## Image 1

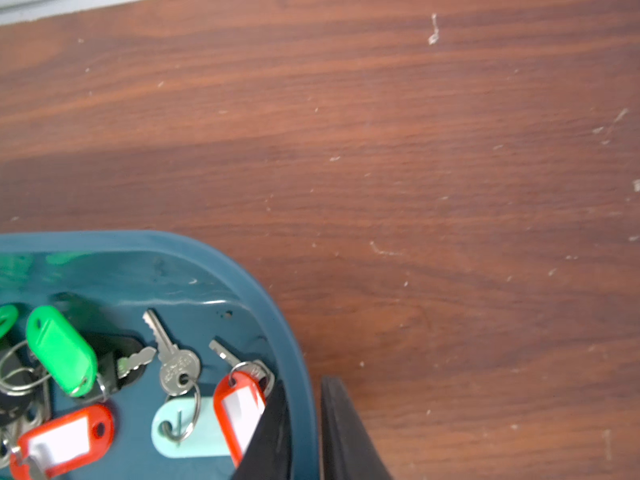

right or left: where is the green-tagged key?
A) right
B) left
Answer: B) left
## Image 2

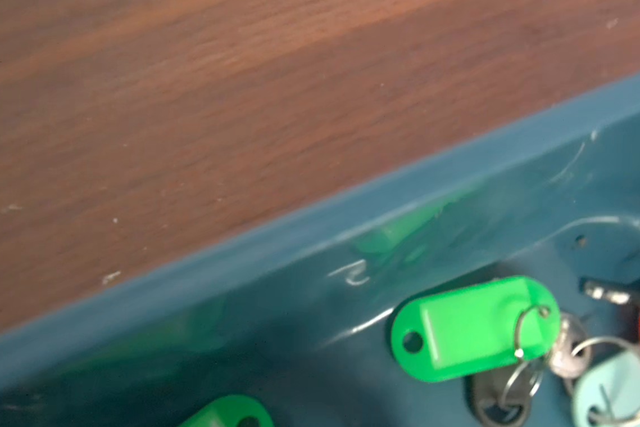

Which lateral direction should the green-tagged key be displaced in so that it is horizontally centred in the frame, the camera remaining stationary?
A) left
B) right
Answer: A) left
